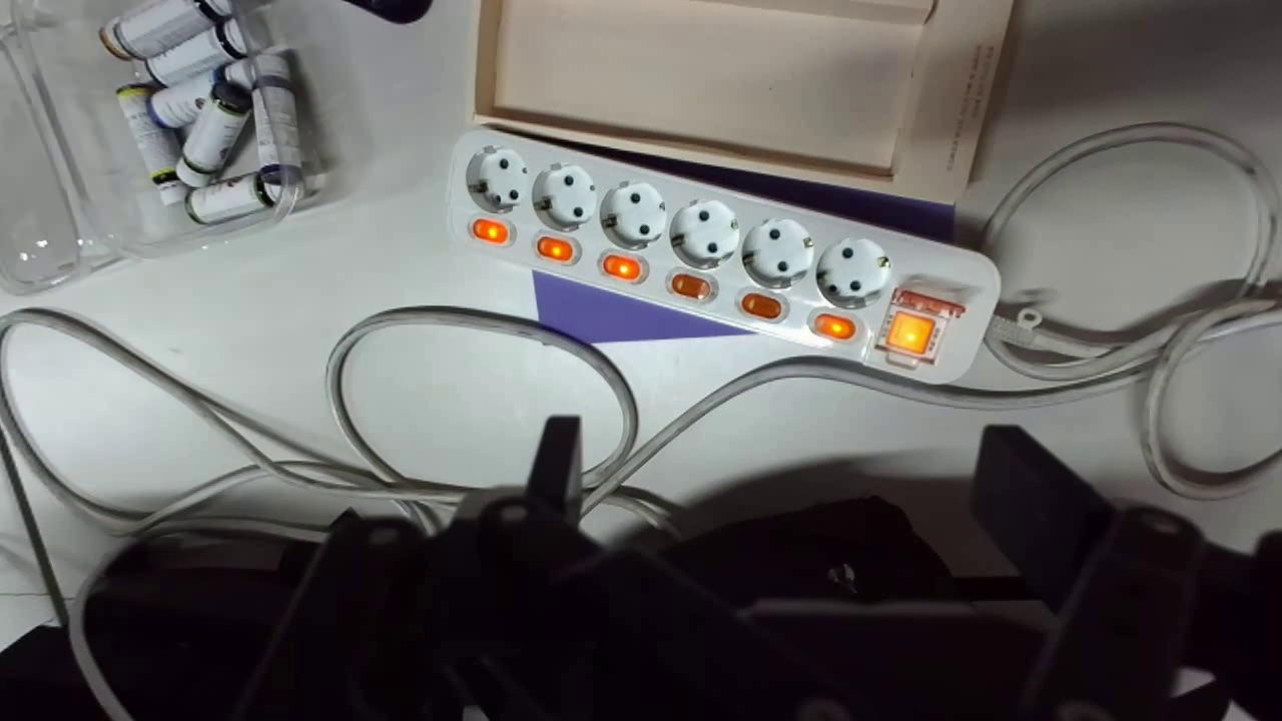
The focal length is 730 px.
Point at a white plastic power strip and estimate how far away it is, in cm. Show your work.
Location: (861, 291)
Opposite edges: (449, 182), (986, 327)
Apparent span = sqrt((986 - 449)**2 + (327 - 182)**2) = 556 px
Physical span ~ 31.2 cm
Distance from the camera = focal length * physical span / apparent span = 730 * 31.2 / 556 = 41.0 cm
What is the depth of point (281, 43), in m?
0.476
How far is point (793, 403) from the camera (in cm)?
46.6
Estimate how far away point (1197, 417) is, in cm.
42.2
